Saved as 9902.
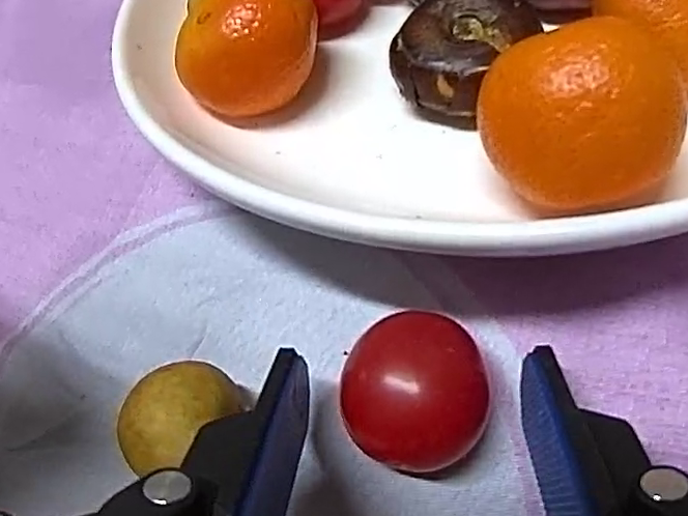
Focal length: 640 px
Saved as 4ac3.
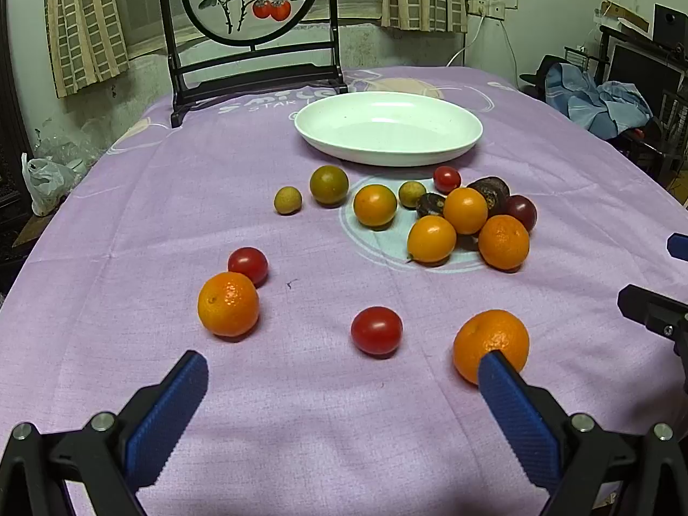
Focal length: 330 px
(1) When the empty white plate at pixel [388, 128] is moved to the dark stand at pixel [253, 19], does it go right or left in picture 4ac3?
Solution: left
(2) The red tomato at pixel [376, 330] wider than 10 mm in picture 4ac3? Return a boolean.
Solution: True
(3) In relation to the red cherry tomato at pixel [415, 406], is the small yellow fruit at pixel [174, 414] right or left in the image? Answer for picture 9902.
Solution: left
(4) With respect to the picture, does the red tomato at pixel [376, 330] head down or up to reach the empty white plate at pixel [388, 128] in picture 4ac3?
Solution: up
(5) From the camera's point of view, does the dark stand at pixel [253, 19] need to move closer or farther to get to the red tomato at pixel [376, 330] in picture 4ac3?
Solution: closer
